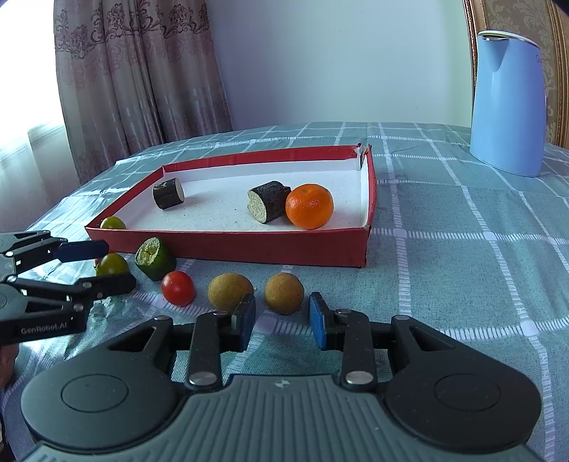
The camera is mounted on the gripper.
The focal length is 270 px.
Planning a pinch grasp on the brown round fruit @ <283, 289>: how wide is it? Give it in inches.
Approx. 0.9 inches

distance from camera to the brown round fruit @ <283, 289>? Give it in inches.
Approx. 5.9 inches

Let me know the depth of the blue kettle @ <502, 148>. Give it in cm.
Approx. 28.9 centimetres

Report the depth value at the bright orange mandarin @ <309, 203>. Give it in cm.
Approx. 22.8 centimetres

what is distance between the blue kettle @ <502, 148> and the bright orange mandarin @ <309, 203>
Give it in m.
Approx. 0.344 metres

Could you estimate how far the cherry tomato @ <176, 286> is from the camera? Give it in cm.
Approx. 18.0 centimetres

